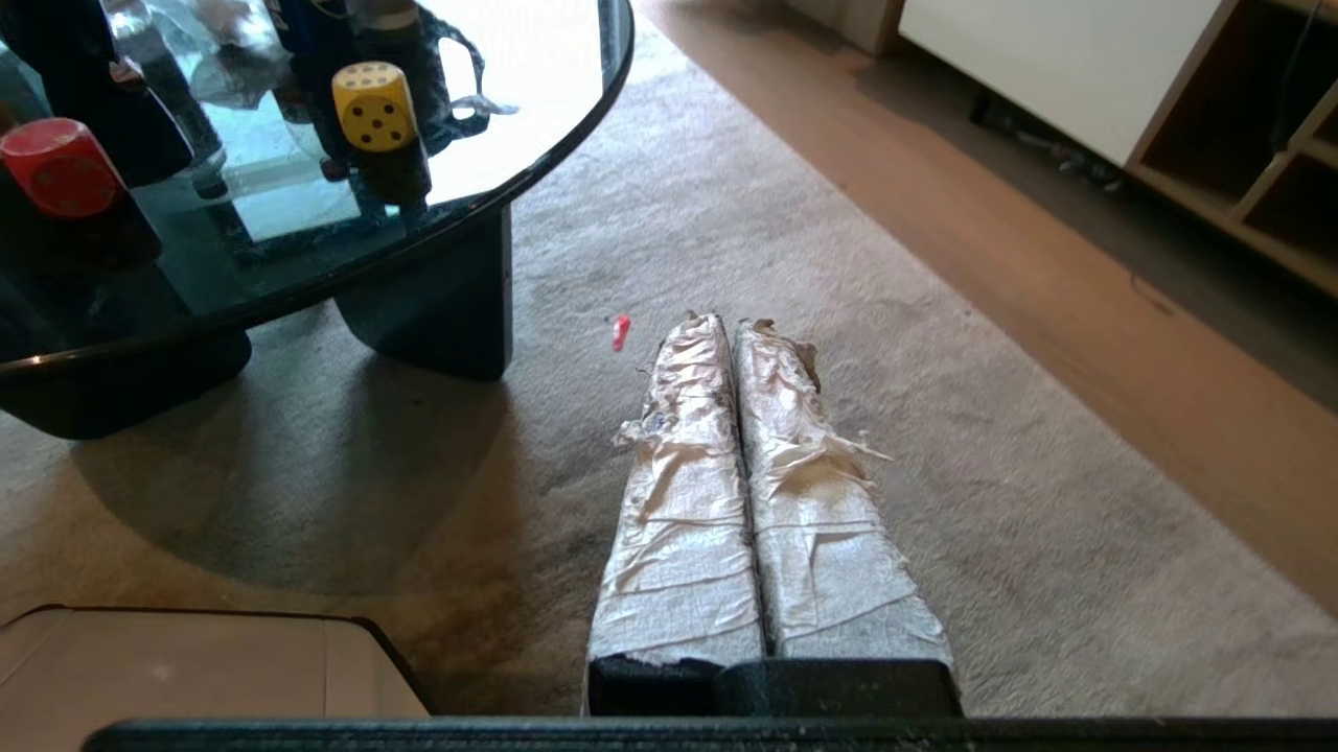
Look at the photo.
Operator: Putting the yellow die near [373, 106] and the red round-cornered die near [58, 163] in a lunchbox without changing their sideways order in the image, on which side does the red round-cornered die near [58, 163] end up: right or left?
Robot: left
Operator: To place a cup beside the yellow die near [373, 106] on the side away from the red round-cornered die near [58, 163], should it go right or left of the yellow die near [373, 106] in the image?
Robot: right
